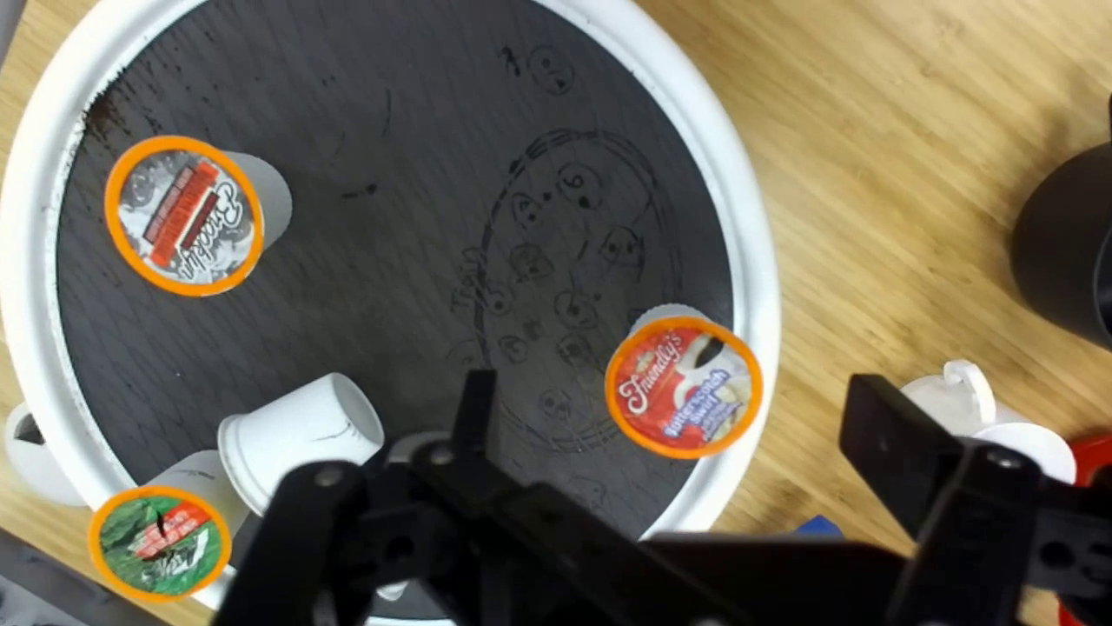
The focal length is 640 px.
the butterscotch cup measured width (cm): 5.0
